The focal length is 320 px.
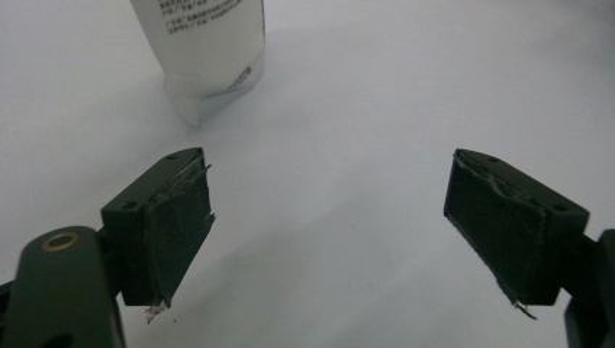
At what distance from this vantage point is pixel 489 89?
218 mm

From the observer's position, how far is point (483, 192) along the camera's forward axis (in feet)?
0.27

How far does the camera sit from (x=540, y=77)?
233mm

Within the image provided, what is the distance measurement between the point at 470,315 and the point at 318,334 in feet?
0.22

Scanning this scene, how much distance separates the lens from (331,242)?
143 millimetres

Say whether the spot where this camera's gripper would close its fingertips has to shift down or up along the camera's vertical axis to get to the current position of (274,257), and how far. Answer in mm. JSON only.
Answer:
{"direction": "down", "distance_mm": 34}

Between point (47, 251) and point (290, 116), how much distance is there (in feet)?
0.44

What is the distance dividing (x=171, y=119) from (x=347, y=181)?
0.326 feet

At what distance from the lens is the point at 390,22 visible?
0.811 ft

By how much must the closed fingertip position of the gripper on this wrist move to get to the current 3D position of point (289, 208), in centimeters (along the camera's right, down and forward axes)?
(-1.8, 1.4, 3.8)

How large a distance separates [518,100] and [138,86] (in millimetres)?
245

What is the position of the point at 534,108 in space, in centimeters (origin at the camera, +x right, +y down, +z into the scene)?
(15.5, -4.5, 21.3)

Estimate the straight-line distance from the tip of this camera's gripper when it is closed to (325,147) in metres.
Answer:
0.06

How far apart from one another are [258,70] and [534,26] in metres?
0.25

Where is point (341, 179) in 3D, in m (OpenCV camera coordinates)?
(0.017, 0.002, 0.162)

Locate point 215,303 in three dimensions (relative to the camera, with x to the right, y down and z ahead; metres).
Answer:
(-0.036, 0.051, 0.123)

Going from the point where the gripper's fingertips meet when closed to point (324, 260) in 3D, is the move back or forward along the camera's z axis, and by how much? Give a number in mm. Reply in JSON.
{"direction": "forward", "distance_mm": 27}

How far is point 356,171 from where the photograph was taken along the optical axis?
0.17 metres

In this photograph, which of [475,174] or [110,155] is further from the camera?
[110,155]

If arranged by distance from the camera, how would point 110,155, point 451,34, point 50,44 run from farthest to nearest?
point 451,34 → point 50,44 → point 110,155

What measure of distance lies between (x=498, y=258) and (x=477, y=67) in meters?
0.20

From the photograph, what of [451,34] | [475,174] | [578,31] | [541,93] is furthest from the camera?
[578,31]

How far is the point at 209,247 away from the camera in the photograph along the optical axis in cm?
13.5

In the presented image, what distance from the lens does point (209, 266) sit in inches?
5.13

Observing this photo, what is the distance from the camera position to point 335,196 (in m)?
0.16

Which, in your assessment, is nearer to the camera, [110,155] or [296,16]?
[110,155]

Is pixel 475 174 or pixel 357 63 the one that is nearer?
pixel 475 174
